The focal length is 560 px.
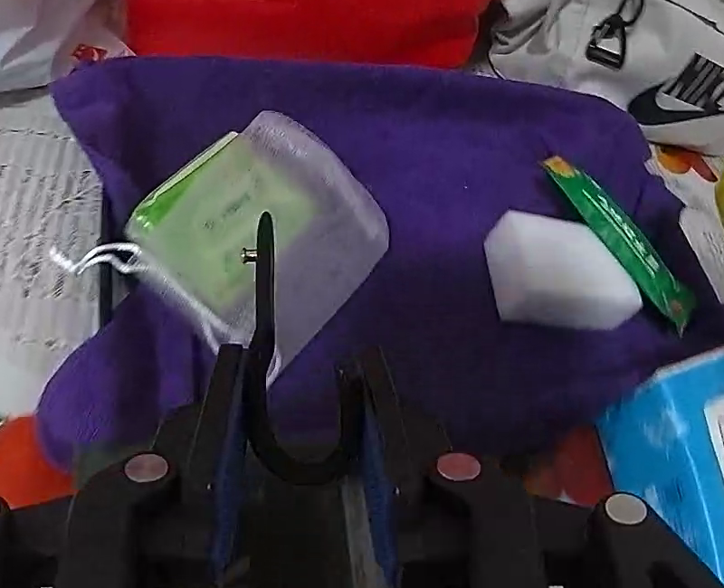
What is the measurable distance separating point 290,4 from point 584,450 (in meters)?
0.291

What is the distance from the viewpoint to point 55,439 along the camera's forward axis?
16.4cm

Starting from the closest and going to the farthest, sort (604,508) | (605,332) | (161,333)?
(604,508)
(161,333)
(605,332)

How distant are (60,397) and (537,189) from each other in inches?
11.42

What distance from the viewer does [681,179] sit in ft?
1.374

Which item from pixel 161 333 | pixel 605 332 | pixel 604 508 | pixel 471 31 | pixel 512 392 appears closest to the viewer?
pixel 604 508

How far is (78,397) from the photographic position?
6.49 inches

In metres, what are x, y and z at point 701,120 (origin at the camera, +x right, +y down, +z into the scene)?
(0.297, -0.135, 0.397)

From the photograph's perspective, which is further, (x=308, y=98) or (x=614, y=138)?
(x=614, y=138)

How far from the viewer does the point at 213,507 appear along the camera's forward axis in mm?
74

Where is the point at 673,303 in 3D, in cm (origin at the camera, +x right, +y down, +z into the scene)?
(17.8, 1.1, 28.2)

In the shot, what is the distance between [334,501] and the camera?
0.154 metres

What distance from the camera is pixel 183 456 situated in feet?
0.271

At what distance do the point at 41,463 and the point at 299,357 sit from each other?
115mm

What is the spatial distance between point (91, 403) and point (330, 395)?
99 millimetres

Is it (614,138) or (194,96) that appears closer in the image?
(194,96)

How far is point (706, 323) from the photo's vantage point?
289 mm

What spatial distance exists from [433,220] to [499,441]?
0.426 ft

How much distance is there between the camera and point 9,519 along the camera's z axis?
2.48 inches

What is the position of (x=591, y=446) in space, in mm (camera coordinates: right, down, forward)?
(116, 79, 258)

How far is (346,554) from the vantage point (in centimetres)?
14.9

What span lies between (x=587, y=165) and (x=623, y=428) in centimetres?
18.4

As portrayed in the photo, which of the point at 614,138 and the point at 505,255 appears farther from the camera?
the point at 614,138
